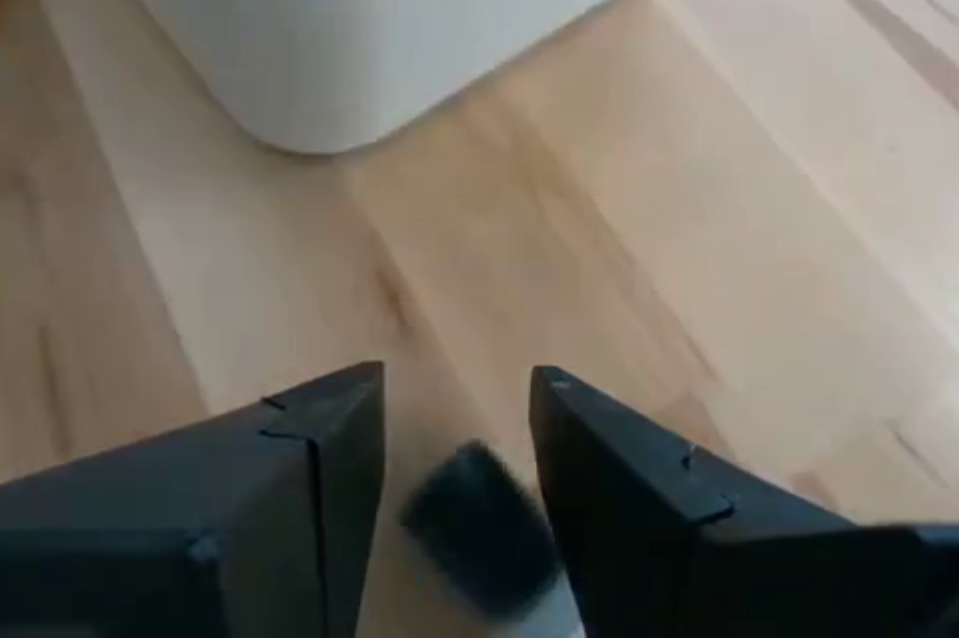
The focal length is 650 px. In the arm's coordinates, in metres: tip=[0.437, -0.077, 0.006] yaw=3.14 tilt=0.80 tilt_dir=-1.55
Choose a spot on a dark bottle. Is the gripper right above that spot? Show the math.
Dark bottle: pixel (473, 521)
Where the gripper would land: (462, 413)
Error right in the picture ≈ 0.001 m
Error up in the picture ≈ -0.020 m
Picture right, in the arm's axes = (cos(yaw), sin(yaw)) = (cos(3.14), sin(3.14)) = (-1.000, 0.002)
Picture up, in the arm's axes = (-sin(yaw), cos(yaw)) = (-0.002, -1.000)
Move = error right × picture right + error up × picture up = 0.001 × (-1.000, 0.002) + (-0.020) × (-0.002, -1.000) = (-0.001, 0.020) m
Target = tip + move = (0.437, -0.077) + (-0.001, 0.020) = (0.436, -0.057) m
Distance to move = √((-0.001)² + 0.020²) = 0.02002 m
Lined up (within 0.02 m)? 0.02002 ≥ 0.02, so no
